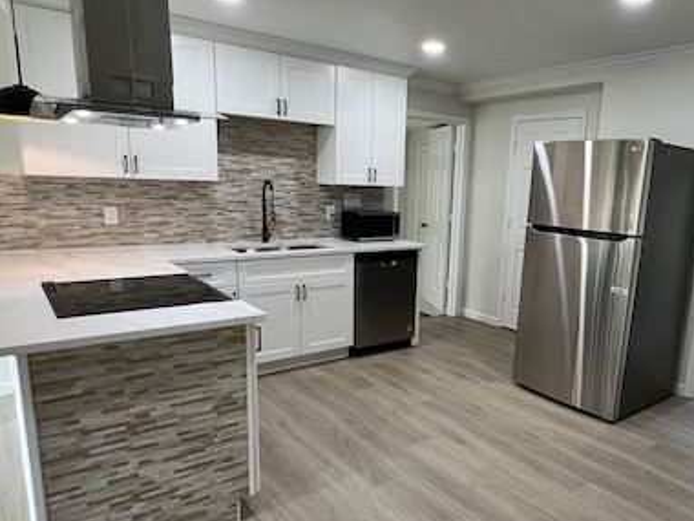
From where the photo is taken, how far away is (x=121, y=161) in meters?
3.56

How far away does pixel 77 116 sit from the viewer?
8.45 feet

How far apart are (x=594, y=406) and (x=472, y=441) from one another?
898 millimetres

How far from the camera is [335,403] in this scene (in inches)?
133

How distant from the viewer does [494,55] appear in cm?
394

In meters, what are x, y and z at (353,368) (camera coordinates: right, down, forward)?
(0.08, 0.85, 4.02)

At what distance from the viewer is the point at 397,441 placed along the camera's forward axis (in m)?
2.85

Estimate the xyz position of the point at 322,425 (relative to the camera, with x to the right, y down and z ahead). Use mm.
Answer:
(-124, 988, 3078)

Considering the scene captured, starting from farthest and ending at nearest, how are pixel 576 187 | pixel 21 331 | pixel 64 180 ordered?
1. pixel 64 180
2. pixel 576 187
3. pixel 21 331

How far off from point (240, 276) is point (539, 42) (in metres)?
2.63

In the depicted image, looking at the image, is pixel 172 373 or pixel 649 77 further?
pixel 649 77

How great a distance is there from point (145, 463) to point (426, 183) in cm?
470

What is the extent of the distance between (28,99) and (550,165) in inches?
109

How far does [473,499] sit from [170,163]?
9.32ft

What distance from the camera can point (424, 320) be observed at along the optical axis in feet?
18.3

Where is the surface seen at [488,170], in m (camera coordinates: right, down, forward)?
(1.54, -0.95, 5.32)

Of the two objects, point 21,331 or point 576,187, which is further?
point 576,187

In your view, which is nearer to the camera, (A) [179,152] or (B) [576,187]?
(B) [576,187]

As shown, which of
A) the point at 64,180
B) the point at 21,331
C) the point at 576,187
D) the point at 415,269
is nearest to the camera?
the point at 21,331

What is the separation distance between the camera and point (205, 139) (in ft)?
12.4

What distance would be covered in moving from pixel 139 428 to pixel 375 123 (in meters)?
3.13

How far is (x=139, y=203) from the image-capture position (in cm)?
388

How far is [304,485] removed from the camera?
2.48 m
